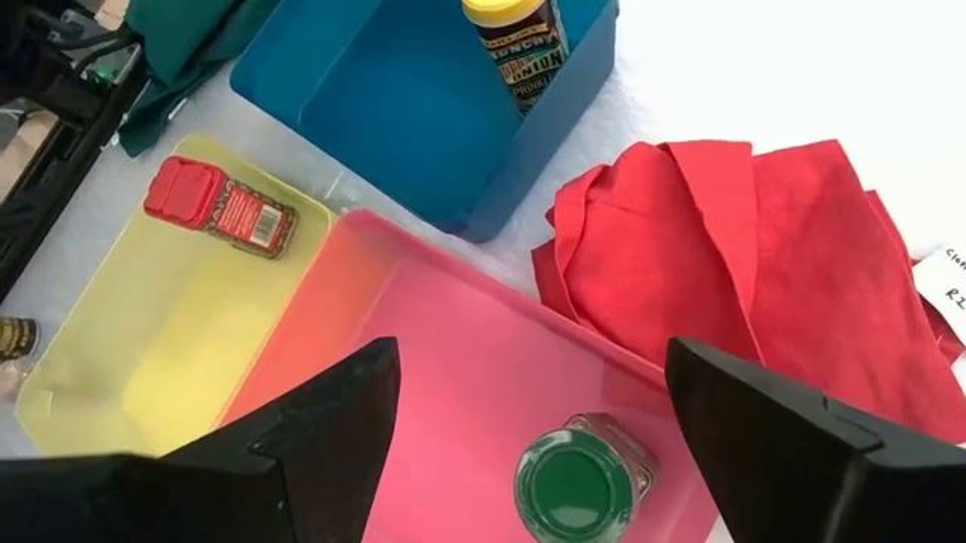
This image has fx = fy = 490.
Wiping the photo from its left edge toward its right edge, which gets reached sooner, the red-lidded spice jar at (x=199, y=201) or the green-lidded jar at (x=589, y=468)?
the red-lidded spice jar

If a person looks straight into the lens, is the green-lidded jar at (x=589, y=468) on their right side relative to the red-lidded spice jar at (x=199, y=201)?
no

